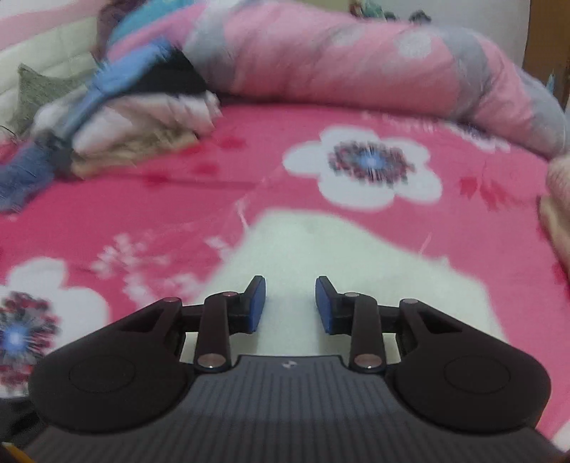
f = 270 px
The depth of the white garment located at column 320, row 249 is 18.6 centimeters.
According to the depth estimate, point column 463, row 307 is 14.9 centimeters from the camera.
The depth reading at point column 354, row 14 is 148.6 centimeters.
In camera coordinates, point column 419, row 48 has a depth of 43.6 centimeters.
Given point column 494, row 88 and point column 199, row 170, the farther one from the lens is point column 494, row 88.
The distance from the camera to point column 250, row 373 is 5.4 centimeters.
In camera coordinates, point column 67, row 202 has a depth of 31.5 centimeters.
